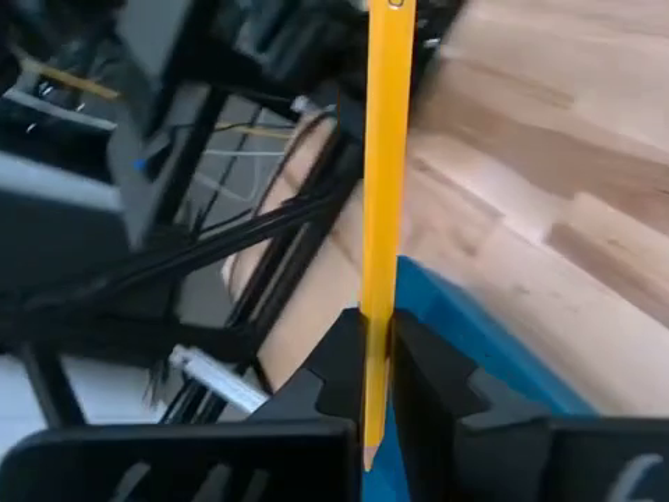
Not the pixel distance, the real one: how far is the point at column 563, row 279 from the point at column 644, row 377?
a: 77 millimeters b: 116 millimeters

a

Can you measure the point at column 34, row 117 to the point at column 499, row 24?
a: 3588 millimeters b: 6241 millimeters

a

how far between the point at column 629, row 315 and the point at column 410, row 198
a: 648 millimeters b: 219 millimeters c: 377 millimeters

b

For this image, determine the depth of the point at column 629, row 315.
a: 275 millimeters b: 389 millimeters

a

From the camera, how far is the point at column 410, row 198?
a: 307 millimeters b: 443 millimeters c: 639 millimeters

b

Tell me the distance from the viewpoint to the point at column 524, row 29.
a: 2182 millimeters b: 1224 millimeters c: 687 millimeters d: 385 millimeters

d

